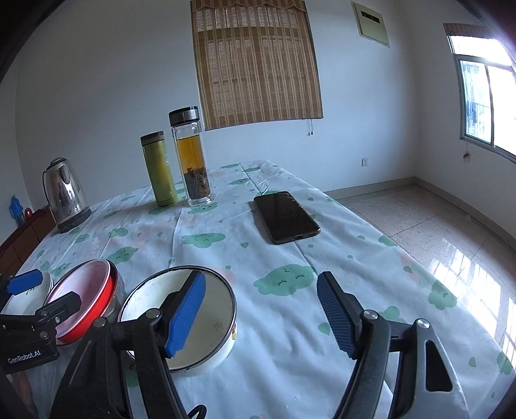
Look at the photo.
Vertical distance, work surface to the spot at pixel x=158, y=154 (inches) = 5.1
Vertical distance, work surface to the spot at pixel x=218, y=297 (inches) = 1.3
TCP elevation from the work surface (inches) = 2.7
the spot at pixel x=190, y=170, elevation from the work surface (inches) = 3.1
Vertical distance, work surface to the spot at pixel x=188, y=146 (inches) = 5.2
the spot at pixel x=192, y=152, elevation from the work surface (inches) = 4.6
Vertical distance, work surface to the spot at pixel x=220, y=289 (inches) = 1.6
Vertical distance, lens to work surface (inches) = 6.5
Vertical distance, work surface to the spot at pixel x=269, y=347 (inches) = 0.0
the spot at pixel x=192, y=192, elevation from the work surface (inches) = 1.2
